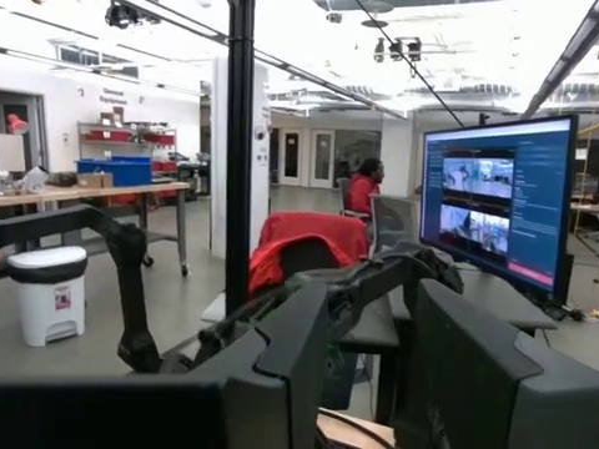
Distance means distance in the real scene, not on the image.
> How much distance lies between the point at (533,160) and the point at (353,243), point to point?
~0.97 metres.
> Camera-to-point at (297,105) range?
~5.58 metres.
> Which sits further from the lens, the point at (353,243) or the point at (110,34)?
The point at (110,34).
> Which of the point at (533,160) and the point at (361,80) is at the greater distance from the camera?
The point at (361,80).
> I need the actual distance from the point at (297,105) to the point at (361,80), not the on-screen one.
~0.93 metres.
